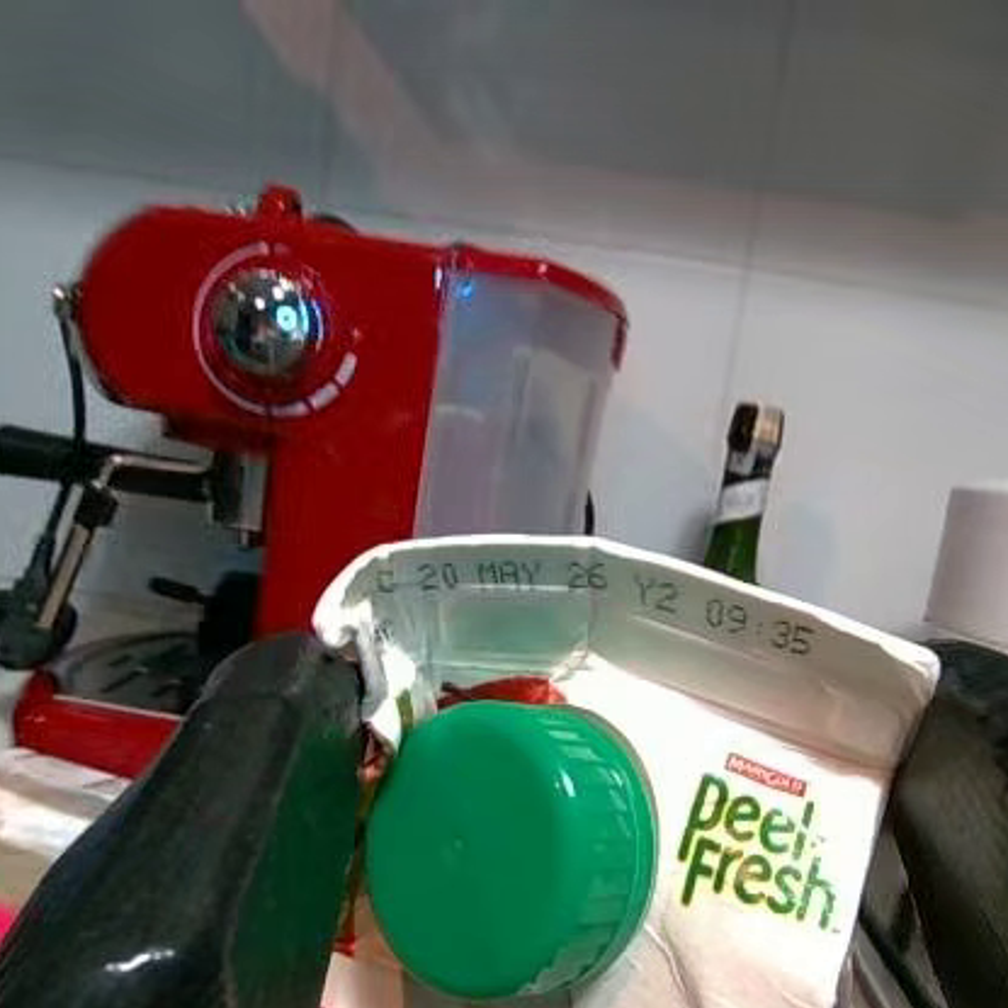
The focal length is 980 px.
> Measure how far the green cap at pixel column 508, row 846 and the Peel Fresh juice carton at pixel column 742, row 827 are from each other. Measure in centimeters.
approx. 2.4 centimeters
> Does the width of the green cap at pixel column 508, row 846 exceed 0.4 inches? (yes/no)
yes
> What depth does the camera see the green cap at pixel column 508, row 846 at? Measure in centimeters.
approx. 8.2 centimeters
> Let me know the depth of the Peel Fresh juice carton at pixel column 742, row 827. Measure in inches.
approx. 3.6 inches
